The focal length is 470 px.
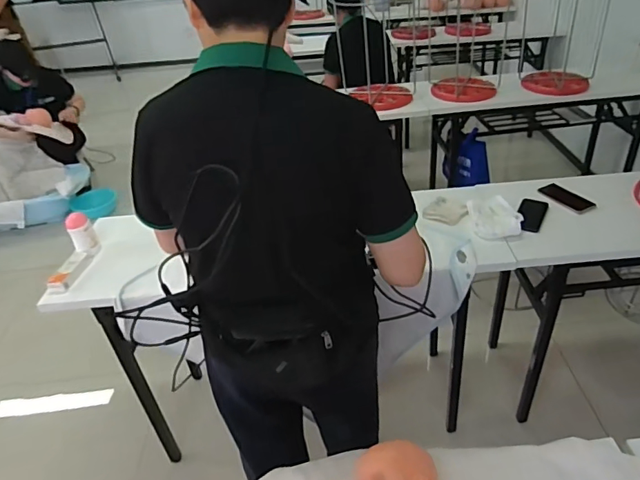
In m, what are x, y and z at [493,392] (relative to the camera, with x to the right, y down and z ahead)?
(0.721, 0.632, 1.897)

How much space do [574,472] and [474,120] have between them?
6.290 feet

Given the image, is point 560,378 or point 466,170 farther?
point 466,170

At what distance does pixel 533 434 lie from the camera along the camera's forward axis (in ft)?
5.151

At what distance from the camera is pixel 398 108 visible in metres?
2.256

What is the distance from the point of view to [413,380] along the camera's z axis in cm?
200.1

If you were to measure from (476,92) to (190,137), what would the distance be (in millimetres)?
1882

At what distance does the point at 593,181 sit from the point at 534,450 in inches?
39.87

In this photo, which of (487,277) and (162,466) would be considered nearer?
(162,466)

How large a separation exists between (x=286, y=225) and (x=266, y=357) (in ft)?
0.810

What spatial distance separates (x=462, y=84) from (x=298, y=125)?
6.047 feet

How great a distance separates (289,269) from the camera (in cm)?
78.6

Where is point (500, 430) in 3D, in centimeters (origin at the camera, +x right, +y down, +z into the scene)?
(65.2, 68.6, 164.5)

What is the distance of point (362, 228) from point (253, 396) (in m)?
0.440

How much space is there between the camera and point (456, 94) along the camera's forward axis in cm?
228.5

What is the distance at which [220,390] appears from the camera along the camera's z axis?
1.074 m

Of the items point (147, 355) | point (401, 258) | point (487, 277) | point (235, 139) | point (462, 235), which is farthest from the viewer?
point (487, 277)

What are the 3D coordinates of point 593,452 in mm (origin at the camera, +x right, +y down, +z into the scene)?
(449, 348, 735)

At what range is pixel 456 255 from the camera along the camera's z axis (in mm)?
1204

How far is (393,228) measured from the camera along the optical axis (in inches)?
32.27

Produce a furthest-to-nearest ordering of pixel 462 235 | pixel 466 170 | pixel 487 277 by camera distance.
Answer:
1. pixel 466 170
2. pixel 487 277
3. pixel 462 235

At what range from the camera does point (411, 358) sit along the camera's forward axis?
6.531 feet
